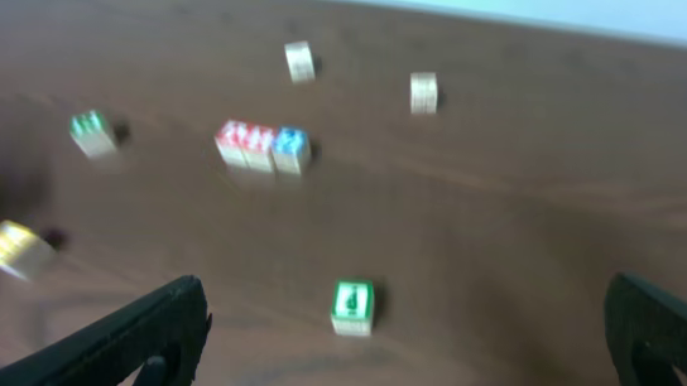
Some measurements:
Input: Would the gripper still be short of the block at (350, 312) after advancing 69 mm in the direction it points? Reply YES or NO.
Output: YES.
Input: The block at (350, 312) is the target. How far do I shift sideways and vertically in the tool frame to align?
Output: Shift 3.8 cm left and 16.3 cm down.
